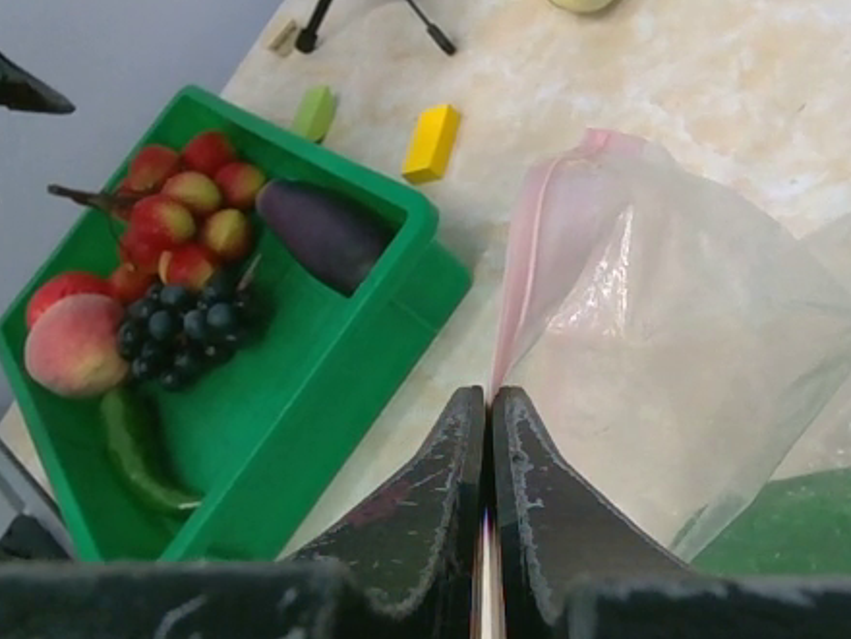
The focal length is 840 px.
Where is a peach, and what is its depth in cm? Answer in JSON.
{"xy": [72, 361], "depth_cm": 53.9}
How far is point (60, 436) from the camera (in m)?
0.51
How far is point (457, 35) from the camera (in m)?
0.58
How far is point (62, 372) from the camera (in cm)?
53.9
